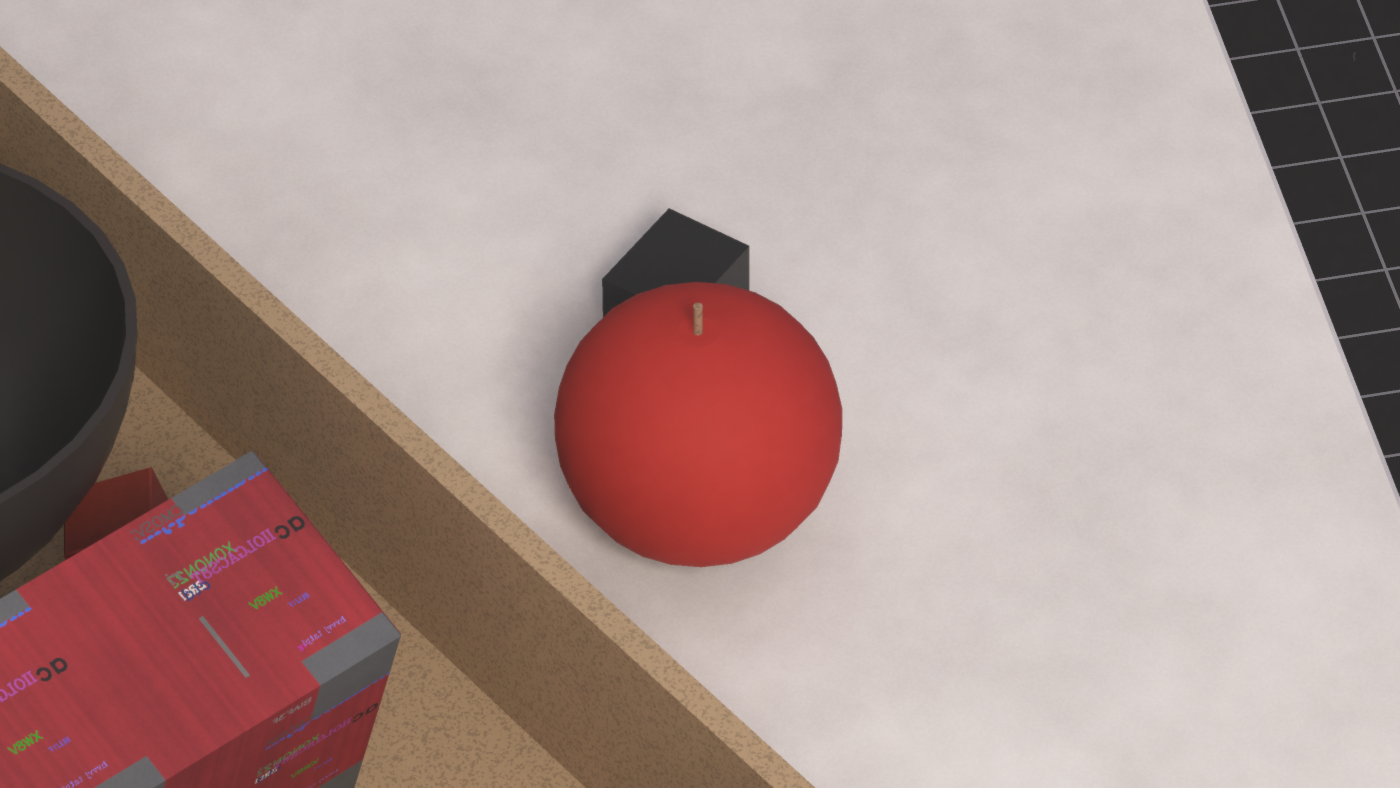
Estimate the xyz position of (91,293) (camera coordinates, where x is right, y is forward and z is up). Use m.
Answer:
(-0.165, 1.701, 0.027)

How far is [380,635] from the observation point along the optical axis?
1611mm

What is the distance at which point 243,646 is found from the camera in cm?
160.2

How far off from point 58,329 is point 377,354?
0.126 metres

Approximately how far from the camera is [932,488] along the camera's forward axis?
5.814 ft

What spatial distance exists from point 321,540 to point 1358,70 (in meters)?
1.565

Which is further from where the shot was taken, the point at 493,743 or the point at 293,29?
the point at 293,29

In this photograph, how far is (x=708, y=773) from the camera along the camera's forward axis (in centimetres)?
162.7

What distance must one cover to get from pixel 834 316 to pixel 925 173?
65 millimetres

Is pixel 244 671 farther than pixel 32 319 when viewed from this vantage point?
No

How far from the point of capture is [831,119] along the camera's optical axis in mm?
1875

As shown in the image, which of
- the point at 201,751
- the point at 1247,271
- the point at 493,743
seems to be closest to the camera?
the point at 201,751

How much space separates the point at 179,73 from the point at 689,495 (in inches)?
10.66

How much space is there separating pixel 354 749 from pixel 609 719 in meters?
0.068

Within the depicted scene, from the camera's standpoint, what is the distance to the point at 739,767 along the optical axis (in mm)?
1610

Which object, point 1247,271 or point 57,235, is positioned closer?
point 57,235

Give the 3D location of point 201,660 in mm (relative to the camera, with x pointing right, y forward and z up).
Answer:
(-127, 1598, -68)

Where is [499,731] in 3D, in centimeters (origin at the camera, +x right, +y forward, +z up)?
(-5.5, 170.7, -9.2)

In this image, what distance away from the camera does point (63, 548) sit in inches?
69.03

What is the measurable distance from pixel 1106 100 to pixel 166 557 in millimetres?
396

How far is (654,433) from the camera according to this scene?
1702mm

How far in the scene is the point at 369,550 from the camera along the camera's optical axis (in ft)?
5.682

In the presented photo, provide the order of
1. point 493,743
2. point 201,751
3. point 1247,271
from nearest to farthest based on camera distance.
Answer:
point 201,751
point 493,743
point 1247,271
